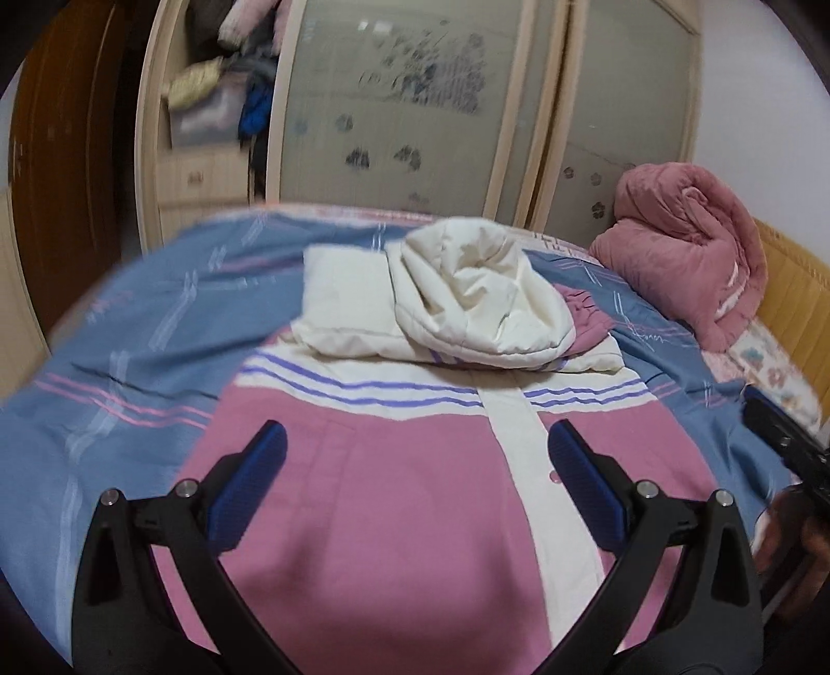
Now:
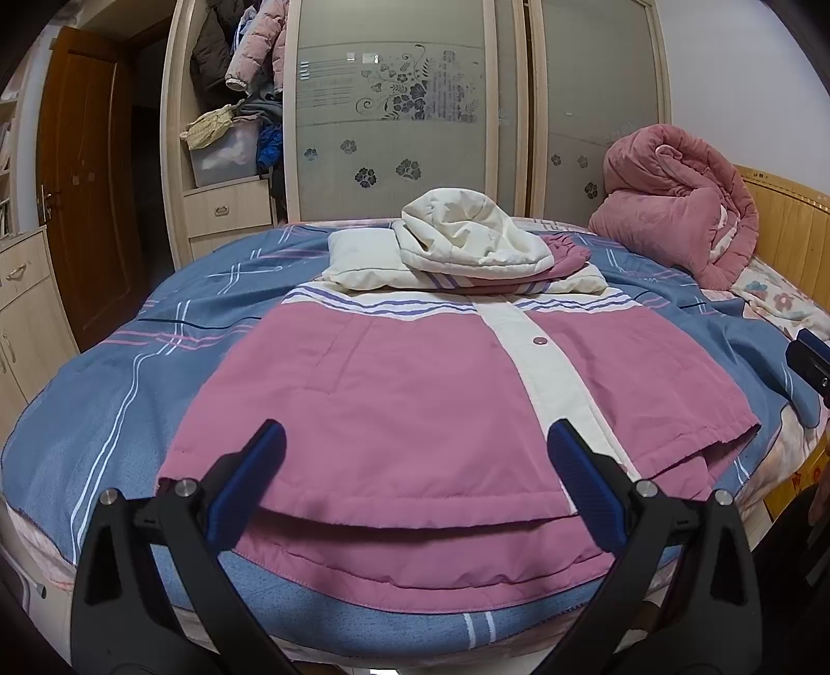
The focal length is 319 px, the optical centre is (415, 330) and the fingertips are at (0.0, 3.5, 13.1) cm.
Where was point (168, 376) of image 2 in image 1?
[110, 476]
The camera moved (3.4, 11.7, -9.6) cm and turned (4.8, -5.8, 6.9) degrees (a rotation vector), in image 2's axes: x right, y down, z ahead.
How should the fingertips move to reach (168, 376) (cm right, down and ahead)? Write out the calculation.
In image 1: (110, 476)
Lens distortion: too large to triangulate
Depth by eye: about 24.3 cm
Right of the camera: about -24.5 cm
Down from the camera: about 4.6 cm
Offset = (right, down, depth) - fingertips = (-24.5, 4.6, 24.3) - (0.0, 3.5, 13.1) = (-24.5, 1.1, 11.2) cm
If I closed now, would that point be between the fingertips? no
